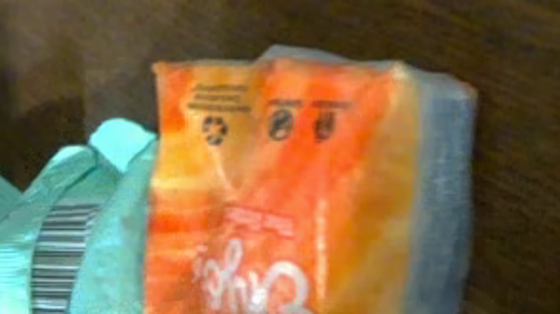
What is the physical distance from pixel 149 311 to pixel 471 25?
0.073 m

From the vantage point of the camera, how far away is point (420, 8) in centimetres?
10.3

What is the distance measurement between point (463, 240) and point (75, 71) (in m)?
0.111

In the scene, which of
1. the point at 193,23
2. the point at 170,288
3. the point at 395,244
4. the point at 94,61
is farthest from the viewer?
the point at 94,61

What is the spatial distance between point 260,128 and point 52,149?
3.85 inches

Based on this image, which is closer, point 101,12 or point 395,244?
point 395,244

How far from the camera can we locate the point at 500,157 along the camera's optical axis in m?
0.095

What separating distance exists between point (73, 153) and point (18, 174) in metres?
0.052

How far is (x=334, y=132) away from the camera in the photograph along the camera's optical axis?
8.2cm

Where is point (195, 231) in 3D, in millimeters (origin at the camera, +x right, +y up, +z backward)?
(-14, -12, -104)

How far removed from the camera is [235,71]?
0.318ft

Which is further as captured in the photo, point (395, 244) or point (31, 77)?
point (31, 77)

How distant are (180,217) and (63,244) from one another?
0.029 metres

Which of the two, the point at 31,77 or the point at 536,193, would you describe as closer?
the point at 536,193

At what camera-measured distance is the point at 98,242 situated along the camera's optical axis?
0.117 meters

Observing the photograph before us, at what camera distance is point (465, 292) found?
9.9 cm

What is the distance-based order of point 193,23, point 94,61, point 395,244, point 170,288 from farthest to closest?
point 94,61, point 193,23, point 170,288, point 395,244

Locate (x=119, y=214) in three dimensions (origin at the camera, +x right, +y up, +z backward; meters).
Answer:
(-0.029, -0.011, -0.116)

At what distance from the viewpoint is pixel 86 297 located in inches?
4.56

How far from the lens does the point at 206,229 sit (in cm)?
10.0

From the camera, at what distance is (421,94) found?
80 millimetres

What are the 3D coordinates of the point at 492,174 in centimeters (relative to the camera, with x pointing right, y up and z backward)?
(3.4, -0.3, -9.6)
